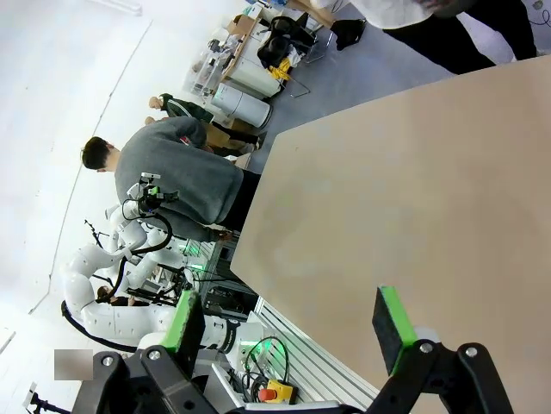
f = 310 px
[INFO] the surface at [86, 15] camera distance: 10.0 feet
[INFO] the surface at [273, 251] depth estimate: 3.1 feet
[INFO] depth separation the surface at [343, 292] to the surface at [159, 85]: 10.1 feet
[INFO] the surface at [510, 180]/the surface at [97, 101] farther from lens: The surface at [97, 101]
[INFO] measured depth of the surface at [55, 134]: 10.4 feet
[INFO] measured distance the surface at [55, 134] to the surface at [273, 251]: 12.3 feet
